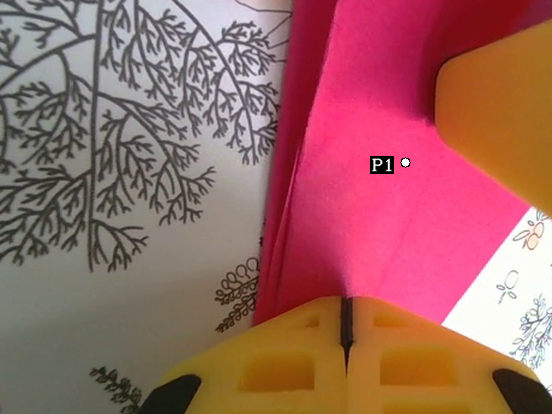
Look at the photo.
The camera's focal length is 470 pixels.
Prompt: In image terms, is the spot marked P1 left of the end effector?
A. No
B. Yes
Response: A. No

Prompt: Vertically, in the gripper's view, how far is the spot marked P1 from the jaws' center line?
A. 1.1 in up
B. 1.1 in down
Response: A. 1.1 in up

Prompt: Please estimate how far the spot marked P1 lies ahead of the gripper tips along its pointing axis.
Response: 0.6 in

